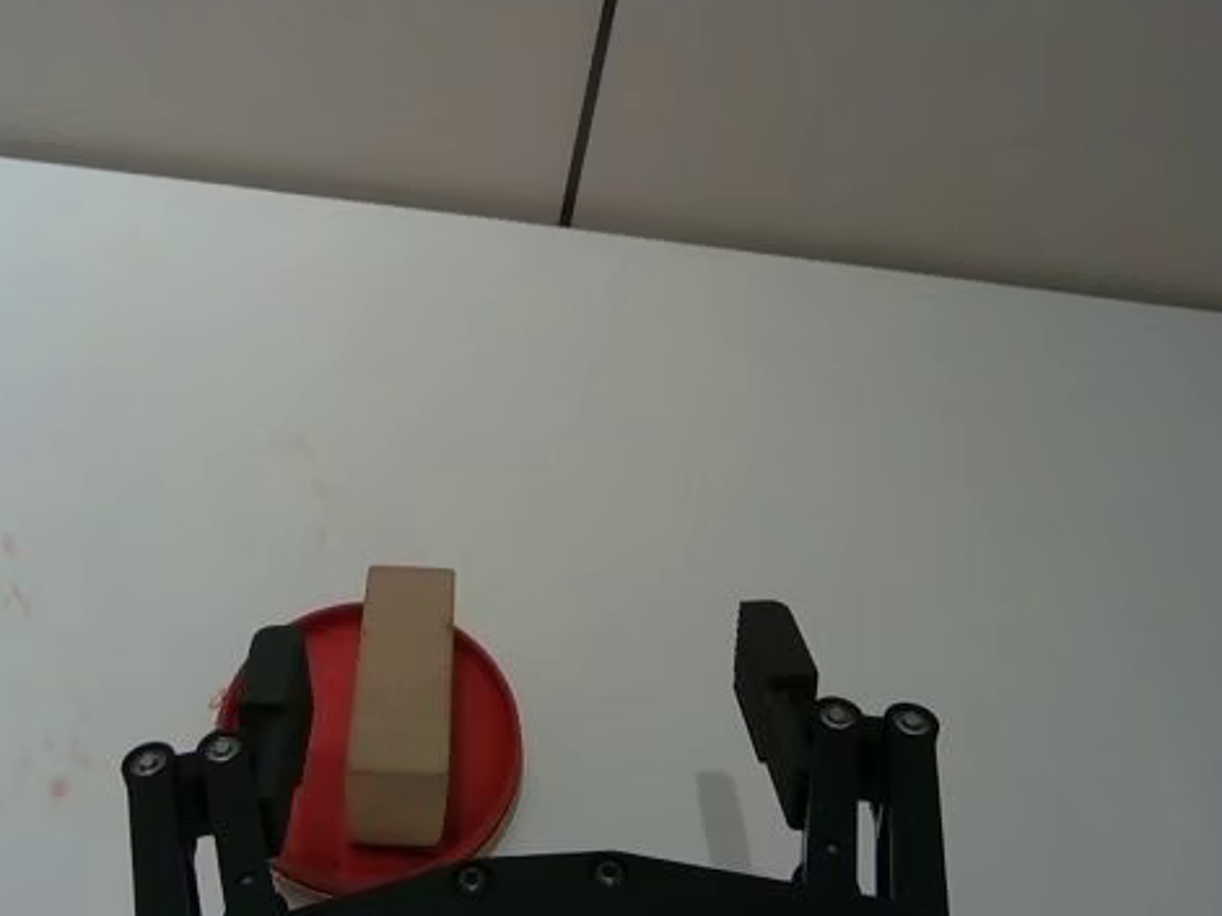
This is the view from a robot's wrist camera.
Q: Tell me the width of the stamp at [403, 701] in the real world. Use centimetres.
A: I'd say 1.9 cm.
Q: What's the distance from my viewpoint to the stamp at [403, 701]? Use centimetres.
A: It's roughly 19.5 cm from the lens.
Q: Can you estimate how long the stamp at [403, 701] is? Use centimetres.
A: 5.4 cm or so.
